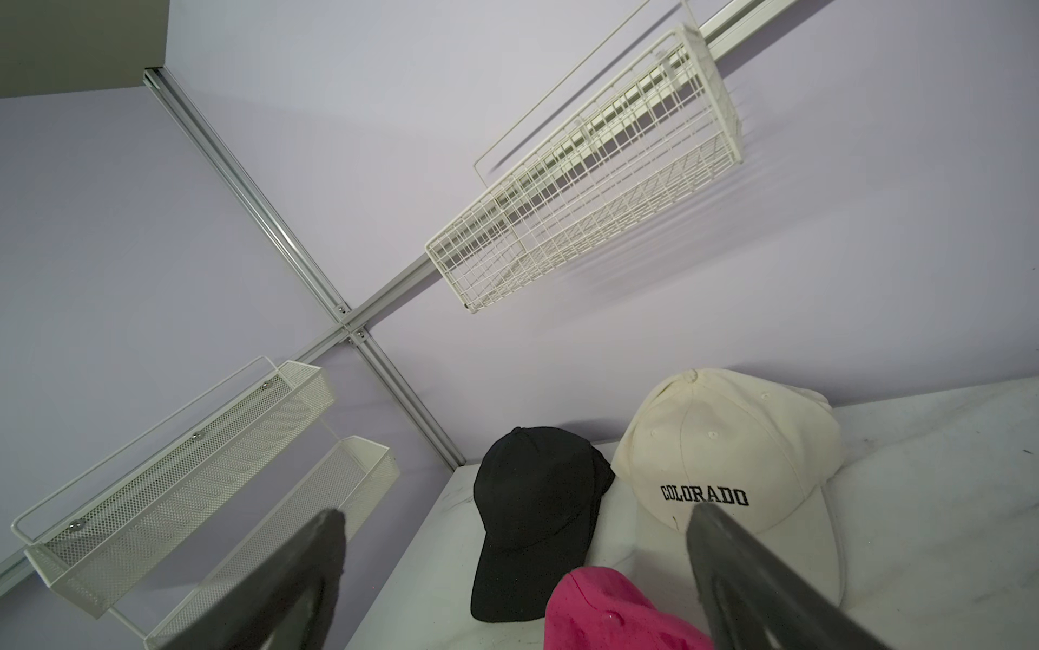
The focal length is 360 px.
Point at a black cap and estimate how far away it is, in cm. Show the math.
Pixel: (543, 477)
Edge pixels: (479, 510), (588, 548)
Apparent size = sqrt((588 - 479)^2 + (548 - 510)^2) = 115 px
Real size: about 15.1 cm
Distance from the camera = focal length * real size / apparent size = 360 * 15.1 / 115 = 47.3 cm
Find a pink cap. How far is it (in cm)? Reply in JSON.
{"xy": [600, 612], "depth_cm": 28.8}
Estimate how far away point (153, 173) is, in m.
0.628
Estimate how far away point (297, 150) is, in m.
0.614
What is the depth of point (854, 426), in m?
0.380
